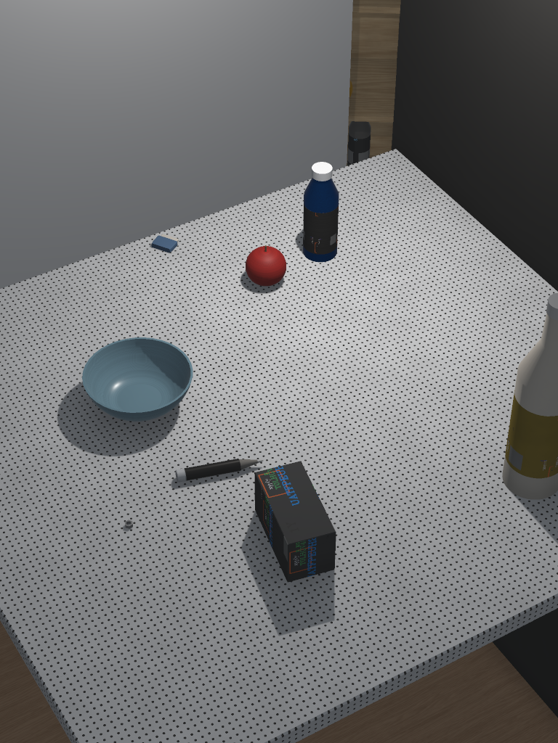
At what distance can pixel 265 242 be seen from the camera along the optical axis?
2.354 m

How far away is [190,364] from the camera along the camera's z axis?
2.078 metres

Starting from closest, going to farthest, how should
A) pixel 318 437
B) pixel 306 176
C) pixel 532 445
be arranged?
pixel 532 445 → pixel 318 437 → pixel 306 176

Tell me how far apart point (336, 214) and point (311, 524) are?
60.0 cm

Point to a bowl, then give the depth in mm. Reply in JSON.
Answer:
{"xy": [137, 378], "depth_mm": 2124}

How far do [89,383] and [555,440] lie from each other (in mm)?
625

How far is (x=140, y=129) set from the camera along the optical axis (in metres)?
2.457

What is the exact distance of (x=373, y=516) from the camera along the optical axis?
6.386 feet

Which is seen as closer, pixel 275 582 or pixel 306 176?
pixel 275 582

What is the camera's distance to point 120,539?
1.918 meters

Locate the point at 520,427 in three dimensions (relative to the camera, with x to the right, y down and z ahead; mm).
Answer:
(298, 69, 1899)

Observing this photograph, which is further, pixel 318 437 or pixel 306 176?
pixel 306 176

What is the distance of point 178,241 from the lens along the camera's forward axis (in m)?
2.352

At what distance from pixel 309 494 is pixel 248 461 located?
146mm

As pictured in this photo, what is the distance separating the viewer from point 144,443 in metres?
2.040

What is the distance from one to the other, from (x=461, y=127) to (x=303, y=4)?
1.153 feet

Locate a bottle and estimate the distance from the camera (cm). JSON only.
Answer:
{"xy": [320, 215], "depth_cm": 225.9}

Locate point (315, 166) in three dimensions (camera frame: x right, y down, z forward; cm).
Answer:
(5.3, -29.8, 223.5)

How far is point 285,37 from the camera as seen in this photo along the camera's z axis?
2.500 m
